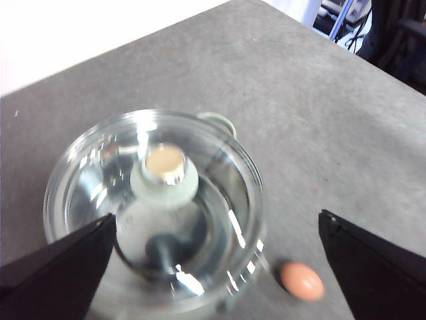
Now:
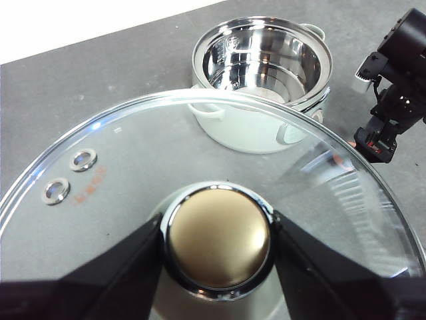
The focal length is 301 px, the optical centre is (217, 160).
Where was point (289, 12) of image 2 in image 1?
[171, 71]
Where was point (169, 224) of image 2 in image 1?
moved
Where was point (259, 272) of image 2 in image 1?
moved
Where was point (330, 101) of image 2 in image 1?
hidden
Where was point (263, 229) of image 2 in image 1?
moved
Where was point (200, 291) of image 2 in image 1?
moved
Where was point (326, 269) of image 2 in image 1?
on the gripper
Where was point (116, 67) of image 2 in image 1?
out of view
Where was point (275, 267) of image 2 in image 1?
on the gripper
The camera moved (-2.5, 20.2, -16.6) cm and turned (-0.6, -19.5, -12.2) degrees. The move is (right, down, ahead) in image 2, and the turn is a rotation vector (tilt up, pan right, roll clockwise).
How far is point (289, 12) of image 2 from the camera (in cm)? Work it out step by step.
Same point in image 1: (171, 71)
Lens distortion: small
Without the rotation = (171, 71) rotated by (0.6, 19.5, 12.2) degrees = (295, 69)
Parallax in y = 69 - 12 = 57 px
Pixels from centre = 69 - 160 = -91 px
Depth = (focal length * move down - pixels from centre * move ahead) / parallax = (301 * 20.2 - (-91) * (-16.6)) / 57 = (6080.2 - 1510.6) / 57 = 4569.6 / 57 = 80.2 cm
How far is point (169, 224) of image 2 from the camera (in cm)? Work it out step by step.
Same point in image 1: it moved, so can't triangulate
Depth by eye ≈ 11.0 cm
